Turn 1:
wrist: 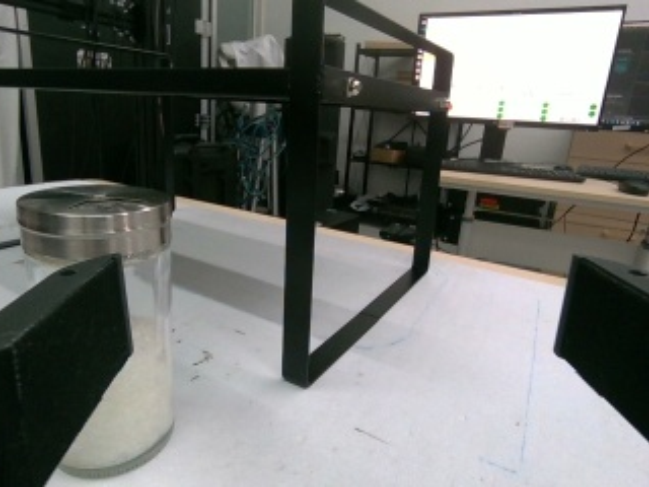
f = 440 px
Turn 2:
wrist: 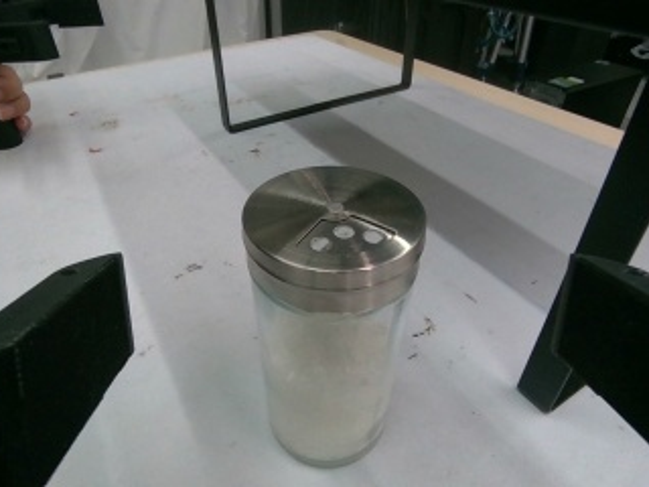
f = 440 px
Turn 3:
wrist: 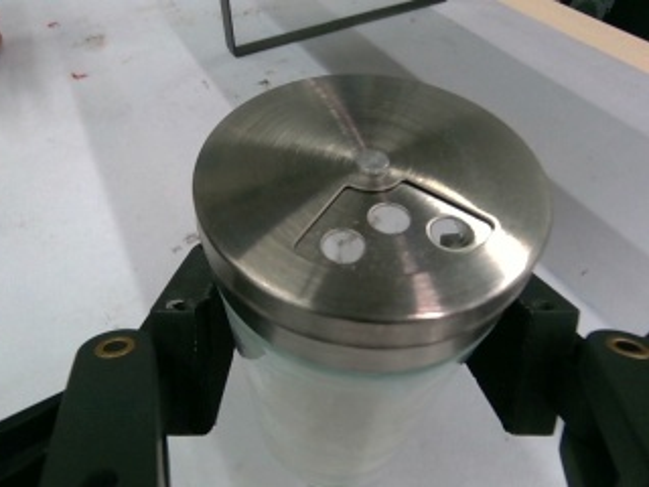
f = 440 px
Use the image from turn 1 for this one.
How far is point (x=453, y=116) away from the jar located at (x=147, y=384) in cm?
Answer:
161.8 centimetres
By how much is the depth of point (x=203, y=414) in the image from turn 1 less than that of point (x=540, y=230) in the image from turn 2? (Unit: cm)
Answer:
8.6 centimetres
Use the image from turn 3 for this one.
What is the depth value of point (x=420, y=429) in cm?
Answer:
16.4 centimetres
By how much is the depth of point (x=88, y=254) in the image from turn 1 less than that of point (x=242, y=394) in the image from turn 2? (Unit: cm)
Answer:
5.7 centimetres
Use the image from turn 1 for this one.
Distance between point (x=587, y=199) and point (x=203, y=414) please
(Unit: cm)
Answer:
118.4 centimetres
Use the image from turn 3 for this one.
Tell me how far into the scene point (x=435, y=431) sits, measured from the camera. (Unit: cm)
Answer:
16.4 centimetres
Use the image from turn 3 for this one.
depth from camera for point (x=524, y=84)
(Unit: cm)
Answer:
31.7 centimetres
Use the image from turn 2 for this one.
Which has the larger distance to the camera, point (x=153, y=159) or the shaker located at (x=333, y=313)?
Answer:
Point (x=153, y=159)
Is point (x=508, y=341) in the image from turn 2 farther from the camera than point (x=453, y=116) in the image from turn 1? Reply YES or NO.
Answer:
NO
